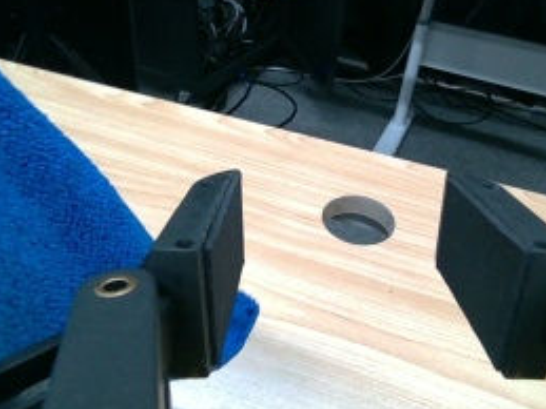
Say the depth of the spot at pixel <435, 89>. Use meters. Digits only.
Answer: 1.83
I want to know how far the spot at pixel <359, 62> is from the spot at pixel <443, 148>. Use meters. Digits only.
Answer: 0.61
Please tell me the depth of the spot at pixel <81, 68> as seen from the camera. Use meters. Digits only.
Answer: 1.39
